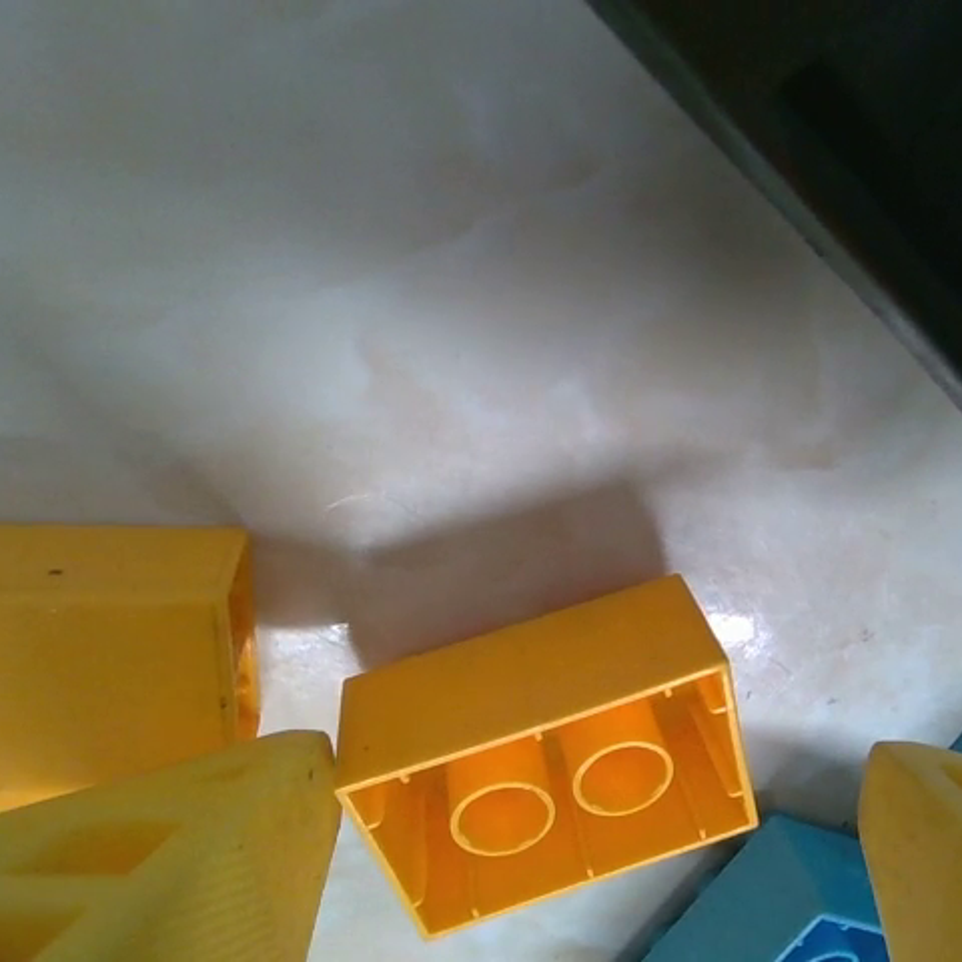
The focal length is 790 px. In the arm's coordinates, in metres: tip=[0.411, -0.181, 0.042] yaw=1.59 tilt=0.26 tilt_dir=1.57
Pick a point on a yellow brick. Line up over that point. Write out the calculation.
Yellow brick: at (540, 784)
Going straight down, the gripper lands at: (598, 763)
Offset right in the picture ≈ -0.007 m
Offset up in the picture ≈ -0.002 m
Picture right, in the arm's axes = (cos(yaw), sin(yaw)) = (cos(1.59), sin(1.59)) = (-0.019, 1.000)
Picture up, in the arm's axes = (-sin(yaw), cos(yaw)) = (-1.000, -0.019)
Move = offset right × picture right + offset up × picture up = -0.007 × (-0.019, 1.000) + (-0.002) × (-1.000, -0.019) = (0.002, -0.007) m
Target = tip + move = (0.411, -0.181) + (0.002, -0.007) = (0.413, -0.188) m
Distance to move = √(0.002² + (-0.007)²) = 0.007 m
Lined up before moving (within 0.02 m)? 0.007 < 0.02, so yes
